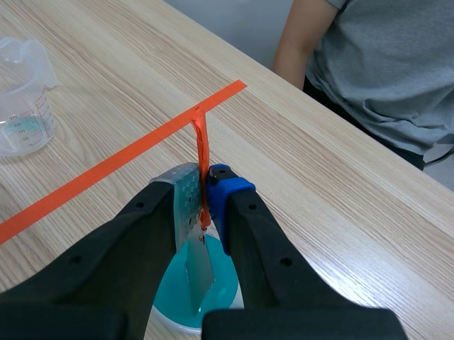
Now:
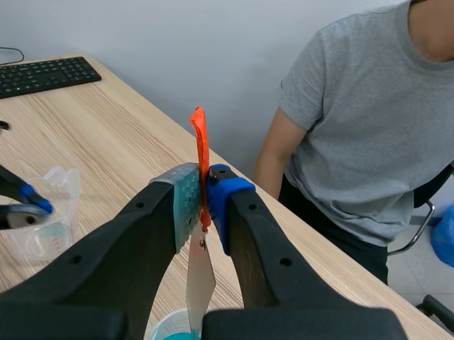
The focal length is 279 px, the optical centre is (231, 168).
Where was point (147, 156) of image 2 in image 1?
[139, 43]
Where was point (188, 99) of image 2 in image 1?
out of view
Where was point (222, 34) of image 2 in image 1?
out of view
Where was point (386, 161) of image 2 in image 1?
[440, 42]
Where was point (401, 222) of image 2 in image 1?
[445, 125]
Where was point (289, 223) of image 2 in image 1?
[319, 115]
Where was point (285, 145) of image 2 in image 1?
[309, 32]
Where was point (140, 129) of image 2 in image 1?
[128, 14]
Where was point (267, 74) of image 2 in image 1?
out of view
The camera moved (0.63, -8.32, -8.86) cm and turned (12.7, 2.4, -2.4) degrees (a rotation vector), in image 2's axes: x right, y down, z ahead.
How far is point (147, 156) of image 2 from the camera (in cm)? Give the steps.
In image 1: (139, 43)
Lens distortion: small
Corrected for the turn = (139, 43) rotated by (-12.7, -2.4, 2.4) degrees = (137, 107)
Parallax in y = 107 - 156 = -49 px
Pixels from centre = 107 - 168 = -61 px
Depth = (focal length · move down - pixels from centre · move ahead) / parallax = (279 · (-8.32) - (-61) · (-8.86)) / (-49) = (-2321.28 - 540.46) / (-49) = -2861.74 / (-49) = 58.4 cm
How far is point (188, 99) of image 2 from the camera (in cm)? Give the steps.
In image 1: out of view, so can't triangulate
Depth ≈ 96.1 cm
